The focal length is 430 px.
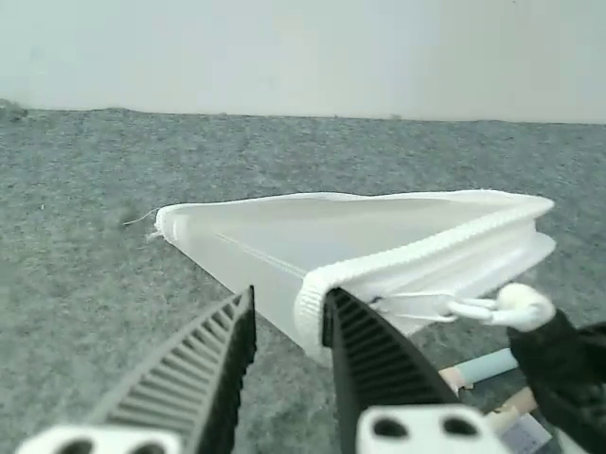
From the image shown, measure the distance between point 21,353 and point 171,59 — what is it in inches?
10.70

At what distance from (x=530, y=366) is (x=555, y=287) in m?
0.176

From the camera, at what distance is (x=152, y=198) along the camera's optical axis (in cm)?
30.5

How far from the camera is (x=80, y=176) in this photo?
0.315 metres

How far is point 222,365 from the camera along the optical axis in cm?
9.0

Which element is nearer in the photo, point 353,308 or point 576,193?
point 353,308

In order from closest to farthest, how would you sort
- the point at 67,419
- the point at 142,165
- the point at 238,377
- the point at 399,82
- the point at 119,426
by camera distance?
the point at 119,426, the point at 238,377, the point at 67,419, the point at 142,165, the point at 399,82

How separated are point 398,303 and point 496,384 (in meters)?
0.129

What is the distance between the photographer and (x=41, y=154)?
328 millimetres

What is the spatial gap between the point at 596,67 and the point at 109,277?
0.499m

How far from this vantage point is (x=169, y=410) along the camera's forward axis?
0.256 feet

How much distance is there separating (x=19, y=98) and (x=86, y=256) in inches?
8.62

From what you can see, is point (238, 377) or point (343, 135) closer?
point (238, 377)

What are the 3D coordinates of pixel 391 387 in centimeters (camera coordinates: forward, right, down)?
(8.3, 1.7, 3.0)

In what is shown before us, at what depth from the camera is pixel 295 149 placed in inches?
13.99

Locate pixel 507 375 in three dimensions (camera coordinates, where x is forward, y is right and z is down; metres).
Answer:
(0.233, 0.111, 0.079)

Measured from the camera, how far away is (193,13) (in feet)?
1.170

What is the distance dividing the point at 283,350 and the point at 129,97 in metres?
0.295

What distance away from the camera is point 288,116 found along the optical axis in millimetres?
390

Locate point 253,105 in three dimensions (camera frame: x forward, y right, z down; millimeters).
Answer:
(419, -48, -123)

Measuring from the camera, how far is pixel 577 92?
46.5 centimetres

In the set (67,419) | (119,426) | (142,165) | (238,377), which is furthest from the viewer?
(142,165)

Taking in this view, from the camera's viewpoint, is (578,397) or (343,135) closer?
(578,397)
